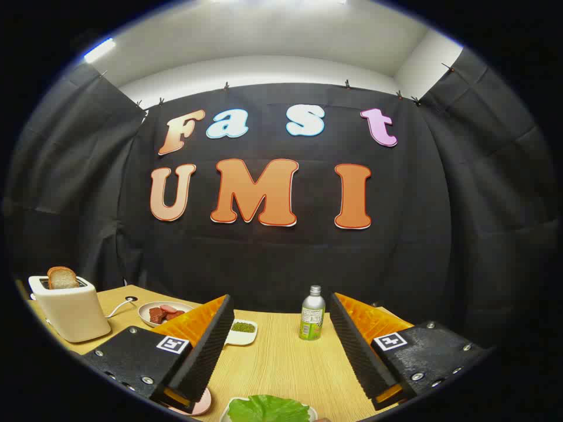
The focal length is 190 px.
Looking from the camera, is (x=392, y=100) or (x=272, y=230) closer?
(x=272, y=230)

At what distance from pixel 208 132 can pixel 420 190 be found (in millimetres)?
1127

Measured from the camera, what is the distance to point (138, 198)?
2.888 ft

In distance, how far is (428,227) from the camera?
70.7 cm

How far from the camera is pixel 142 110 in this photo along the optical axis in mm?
991

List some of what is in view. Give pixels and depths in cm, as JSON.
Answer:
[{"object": "worktop", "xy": [282, 357], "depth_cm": 31.7}]

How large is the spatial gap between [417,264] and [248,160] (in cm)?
94.8

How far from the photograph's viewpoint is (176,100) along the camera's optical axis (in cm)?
101.6

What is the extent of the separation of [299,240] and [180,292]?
64.8 cm

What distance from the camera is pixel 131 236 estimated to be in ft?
2.77

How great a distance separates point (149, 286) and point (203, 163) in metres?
0.82

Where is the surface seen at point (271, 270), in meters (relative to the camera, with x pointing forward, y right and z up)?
(0.736, -0.041, -0.273)

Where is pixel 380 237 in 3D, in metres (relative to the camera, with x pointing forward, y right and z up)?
(0.729, 0.419, -0.125)

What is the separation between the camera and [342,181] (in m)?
0.79

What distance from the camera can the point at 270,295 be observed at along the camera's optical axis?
0.72 metres

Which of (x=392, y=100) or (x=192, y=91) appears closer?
(x=392, y=100)

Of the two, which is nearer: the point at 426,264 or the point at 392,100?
the point at 426,264

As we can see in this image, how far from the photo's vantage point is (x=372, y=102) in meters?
0.89
